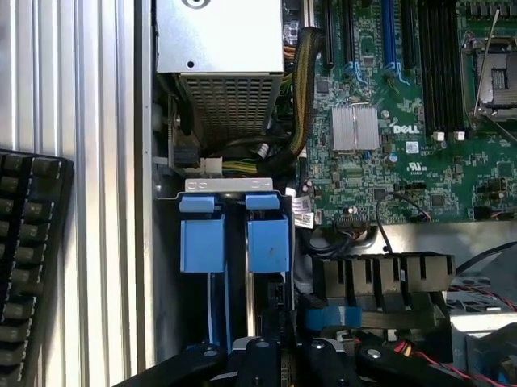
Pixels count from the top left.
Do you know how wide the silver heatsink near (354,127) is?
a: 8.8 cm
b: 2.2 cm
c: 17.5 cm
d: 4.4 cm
d: 4.4 cm
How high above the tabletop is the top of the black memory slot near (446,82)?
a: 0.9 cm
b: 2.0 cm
b: 2.0 cm
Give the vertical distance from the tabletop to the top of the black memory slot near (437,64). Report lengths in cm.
2.0 cm
